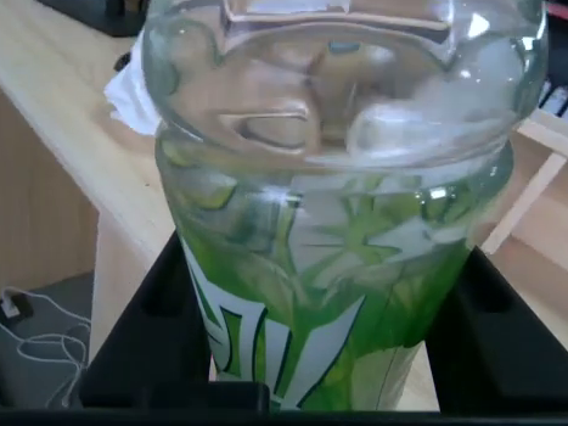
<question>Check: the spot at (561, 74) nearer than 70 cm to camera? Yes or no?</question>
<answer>no</answer>
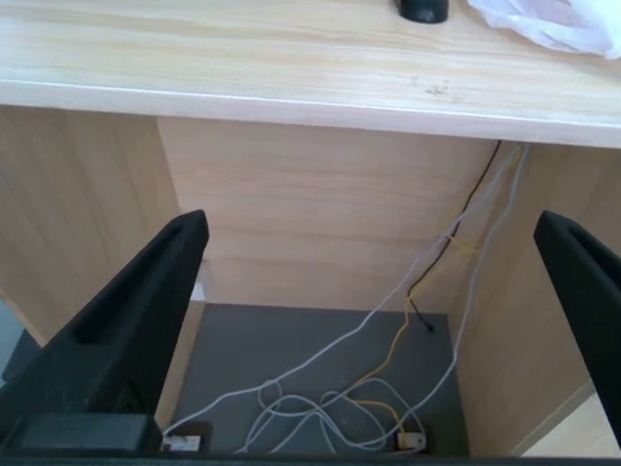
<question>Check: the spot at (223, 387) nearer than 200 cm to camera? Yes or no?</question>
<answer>yes</answer>
